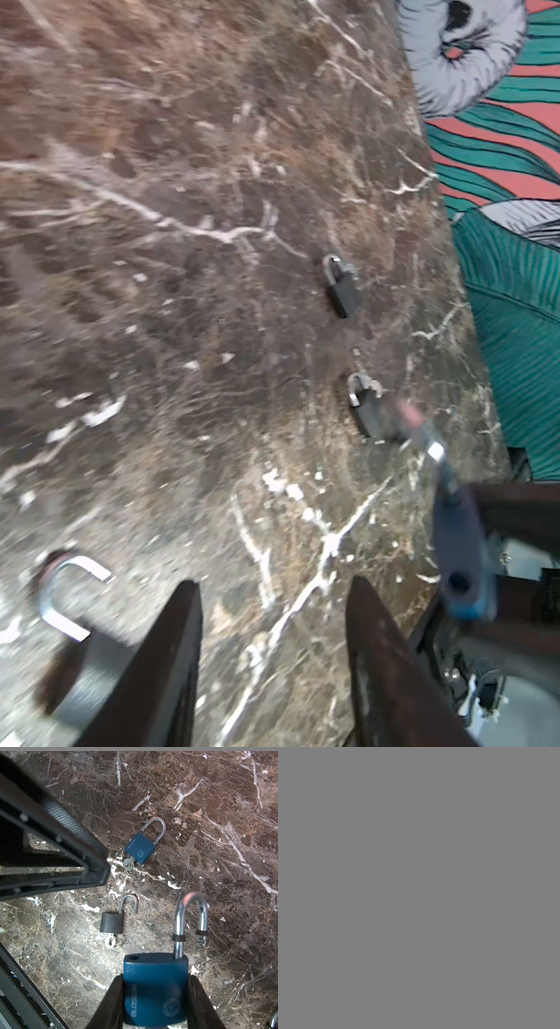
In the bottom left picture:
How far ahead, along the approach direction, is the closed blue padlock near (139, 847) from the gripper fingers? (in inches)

approximately 7.3 inches

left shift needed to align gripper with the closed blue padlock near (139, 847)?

yes

